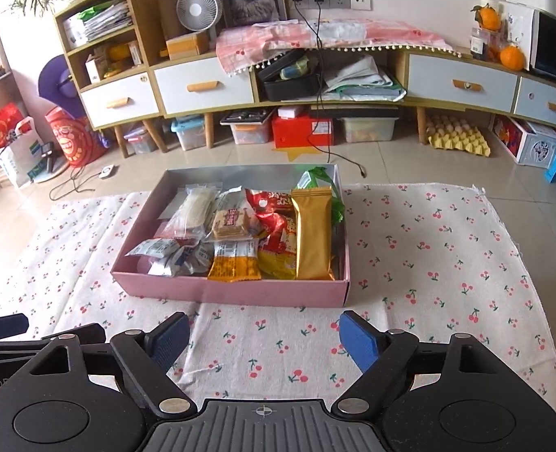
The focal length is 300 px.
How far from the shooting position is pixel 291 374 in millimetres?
247

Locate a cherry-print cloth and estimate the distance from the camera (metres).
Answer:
[427, 247], 0.335 metres

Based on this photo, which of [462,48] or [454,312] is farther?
[462,48]

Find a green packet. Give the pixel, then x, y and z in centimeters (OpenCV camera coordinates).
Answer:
(314, 177), at (4.3, -5.6, 35.3)

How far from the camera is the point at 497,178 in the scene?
915 millimetres

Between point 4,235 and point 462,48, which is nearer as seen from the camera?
point 462,48

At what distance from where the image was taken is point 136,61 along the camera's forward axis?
3.456 ft

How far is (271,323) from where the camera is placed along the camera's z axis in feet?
0.94

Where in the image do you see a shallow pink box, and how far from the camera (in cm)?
(231,290), 28.4 cm

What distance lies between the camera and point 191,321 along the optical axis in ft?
0.96

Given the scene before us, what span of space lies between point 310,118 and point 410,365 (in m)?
1.07

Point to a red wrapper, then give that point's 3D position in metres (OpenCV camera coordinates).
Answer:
[272, 223], at (-0.006, -0.003, 0.324)

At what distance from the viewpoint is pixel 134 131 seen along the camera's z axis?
1.20 meters

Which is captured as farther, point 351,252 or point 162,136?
point 162,136

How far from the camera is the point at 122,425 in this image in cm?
4.4

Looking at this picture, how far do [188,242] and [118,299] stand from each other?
0.12 metres

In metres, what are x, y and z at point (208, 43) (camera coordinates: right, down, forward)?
(-0.249, -0.684, 0.970)

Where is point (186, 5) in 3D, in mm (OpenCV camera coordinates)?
(-326, -827, 879)

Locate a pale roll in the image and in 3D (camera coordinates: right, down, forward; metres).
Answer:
[194, 206], at (-0.098, -0.024, 0.348)

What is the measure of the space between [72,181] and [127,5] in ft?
2.84

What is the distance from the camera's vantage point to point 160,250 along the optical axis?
0.28 m

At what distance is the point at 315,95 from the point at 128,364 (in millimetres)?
1054

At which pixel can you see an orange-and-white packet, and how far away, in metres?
(233, 261), 0.287 metres
